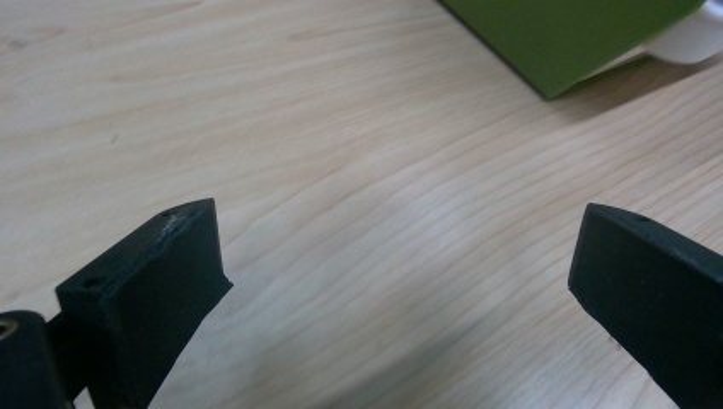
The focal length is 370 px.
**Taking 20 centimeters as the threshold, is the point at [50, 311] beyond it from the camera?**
No.

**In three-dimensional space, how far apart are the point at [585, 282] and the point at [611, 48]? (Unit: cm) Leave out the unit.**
11.9

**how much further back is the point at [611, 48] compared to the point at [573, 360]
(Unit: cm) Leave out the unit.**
2.6

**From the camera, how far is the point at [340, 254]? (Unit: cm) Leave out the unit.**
13.8

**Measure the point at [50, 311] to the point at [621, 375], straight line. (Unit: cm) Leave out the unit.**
18.9

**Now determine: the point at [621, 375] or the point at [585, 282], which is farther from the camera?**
point at [621, 375]

